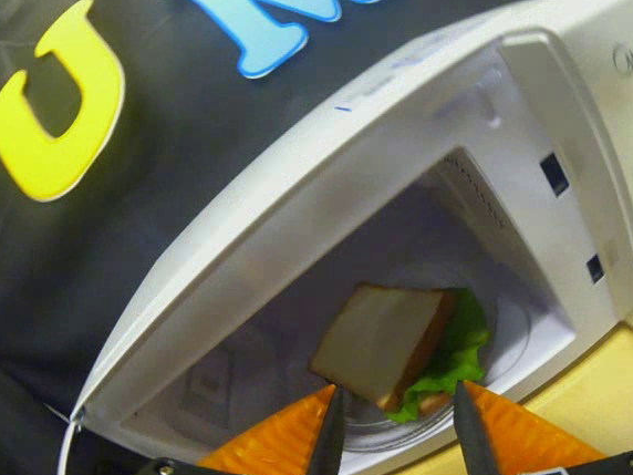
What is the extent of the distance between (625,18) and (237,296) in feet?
0.631

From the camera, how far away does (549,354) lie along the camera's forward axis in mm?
190

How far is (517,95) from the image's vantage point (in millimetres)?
107

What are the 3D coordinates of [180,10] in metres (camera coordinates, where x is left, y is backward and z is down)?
(0.218, -0.379, -0.361)

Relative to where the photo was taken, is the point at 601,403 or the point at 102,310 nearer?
the point at 601,403

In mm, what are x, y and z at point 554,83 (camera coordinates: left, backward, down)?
(-79, -91, -63)

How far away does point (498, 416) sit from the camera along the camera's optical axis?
95mm

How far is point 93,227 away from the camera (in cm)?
45.4

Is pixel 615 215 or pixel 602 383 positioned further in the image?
pixel 602 383

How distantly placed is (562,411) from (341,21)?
56.7cm

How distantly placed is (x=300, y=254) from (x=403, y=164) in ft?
0.162

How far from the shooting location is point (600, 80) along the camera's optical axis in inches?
3.13

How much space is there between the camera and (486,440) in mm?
83

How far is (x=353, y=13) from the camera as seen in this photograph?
404 mm

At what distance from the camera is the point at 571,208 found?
132mm

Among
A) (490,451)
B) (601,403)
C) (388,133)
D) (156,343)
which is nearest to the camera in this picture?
(490,451)

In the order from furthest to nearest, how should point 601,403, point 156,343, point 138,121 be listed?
point 138,121, point 601,403, point 156,343

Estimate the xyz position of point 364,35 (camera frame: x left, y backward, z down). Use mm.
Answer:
(-51, -417, -320)

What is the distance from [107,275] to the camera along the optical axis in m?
0.478

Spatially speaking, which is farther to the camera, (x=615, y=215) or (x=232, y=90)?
(x=232, y=90)

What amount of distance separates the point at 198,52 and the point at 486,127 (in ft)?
1.462

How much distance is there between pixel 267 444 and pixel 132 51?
21.25 inches

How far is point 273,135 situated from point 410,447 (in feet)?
1.414
